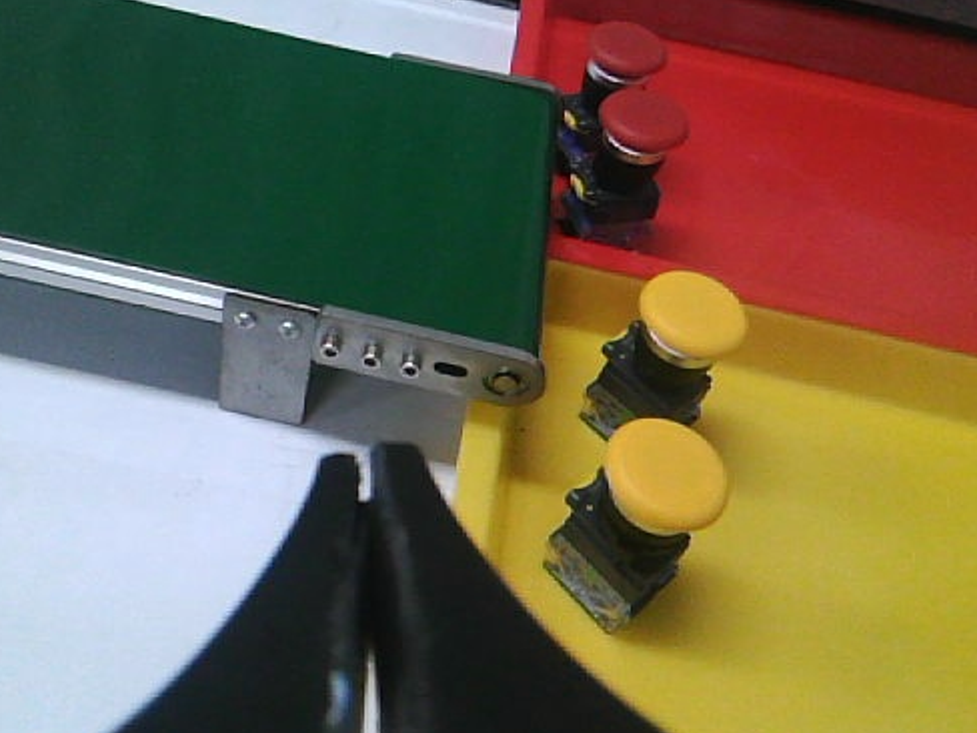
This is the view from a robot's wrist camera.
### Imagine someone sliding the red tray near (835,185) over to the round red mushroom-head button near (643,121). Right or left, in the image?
left

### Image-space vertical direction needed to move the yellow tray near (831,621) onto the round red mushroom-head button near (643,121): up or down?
up

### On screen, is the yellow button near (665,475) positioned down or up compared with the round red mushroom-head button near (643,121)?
down

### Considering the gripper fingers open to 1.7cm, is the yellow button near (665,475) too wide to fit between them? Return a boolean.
true

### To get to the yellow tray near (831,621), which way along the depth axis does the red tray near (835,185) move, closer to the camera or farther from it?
closer

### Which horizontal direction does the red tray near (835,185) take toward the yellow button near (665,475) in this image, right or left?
left

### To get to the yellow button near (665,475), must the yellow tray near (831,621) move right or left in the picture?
left

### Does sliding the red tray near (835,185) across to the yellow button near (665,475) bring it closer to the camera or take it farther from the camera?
closer

